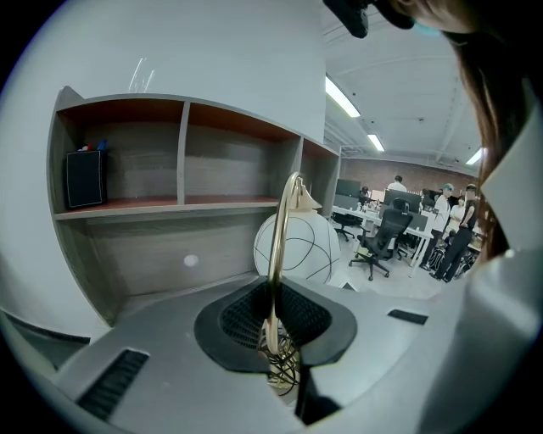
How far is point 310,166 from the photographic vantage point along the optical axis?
538 mm

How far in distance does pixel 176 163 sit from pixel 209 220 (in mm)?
186

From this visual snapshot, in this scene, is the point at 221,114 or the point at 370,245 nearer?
the point at 221,114

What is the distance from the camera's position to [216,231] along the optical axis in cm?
39.2

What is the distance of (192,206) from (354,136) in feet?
14.026

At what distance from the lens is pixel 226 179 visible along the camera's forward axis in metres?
0.361

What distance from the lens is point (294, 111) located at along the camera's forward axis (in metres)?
0.427

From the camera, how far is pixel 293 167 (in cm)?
35.7

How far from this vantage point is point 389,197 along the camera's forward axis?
1.585 metres

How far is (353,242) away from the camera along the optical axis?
251.5cm

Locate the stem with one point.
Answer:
(276, 255)

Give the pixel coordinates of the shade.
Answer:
(299, 247)

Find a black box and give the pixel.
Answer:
[86, 179]

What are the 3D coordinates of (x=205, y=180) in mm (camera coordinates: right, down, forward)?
(-181, -96, 327)

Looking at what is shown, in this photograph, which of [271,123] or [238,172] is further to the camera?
[238,172]

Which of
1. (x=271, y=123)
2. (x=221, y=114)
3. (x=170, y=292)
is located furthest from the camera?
(x=170, y=292)

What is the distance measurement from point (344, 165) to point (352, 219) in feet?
9.351

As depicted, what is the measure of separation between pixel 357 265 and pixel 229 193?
6.935 ft

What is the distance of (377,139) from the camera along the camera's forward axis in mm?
2206

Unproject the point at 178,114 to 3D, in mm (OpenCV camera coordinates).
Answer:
(-197, -215, 195)
